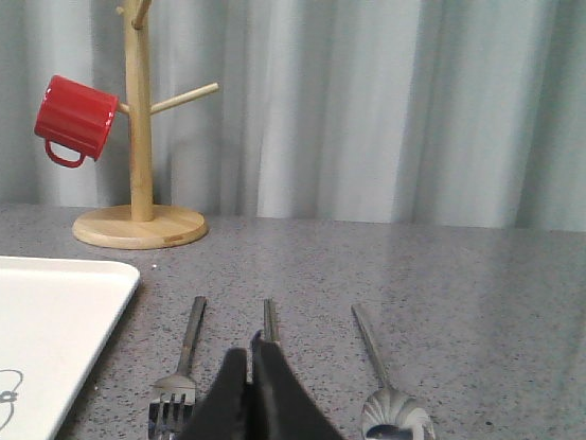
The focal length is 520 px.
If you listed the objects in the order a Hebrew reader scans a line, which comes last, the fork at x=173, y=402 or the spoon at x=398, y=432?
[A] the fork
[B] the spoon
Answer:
A
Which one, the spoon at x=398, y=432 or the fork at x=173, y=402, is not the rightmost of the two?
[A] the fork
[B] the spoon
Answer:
A
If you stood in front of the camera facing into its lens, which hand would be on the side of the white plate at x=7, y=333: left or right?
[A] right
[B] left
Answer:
A
